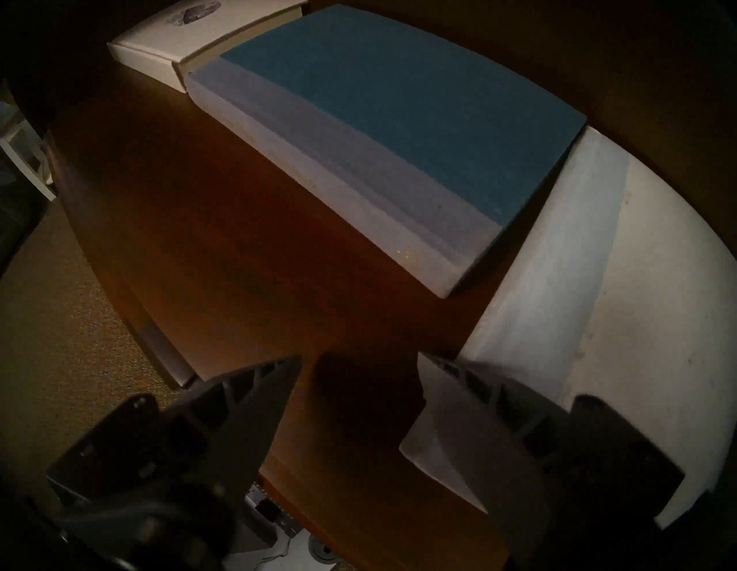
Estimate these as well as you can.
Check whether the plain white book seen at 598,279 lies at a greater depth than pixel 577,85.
No.

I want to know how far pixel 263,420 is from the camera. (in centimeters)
~9 cm.

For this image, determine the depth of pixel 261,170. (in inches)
~7 in.

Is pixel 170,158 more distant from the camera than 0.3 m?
No.

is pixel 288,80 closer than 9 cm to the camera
No.

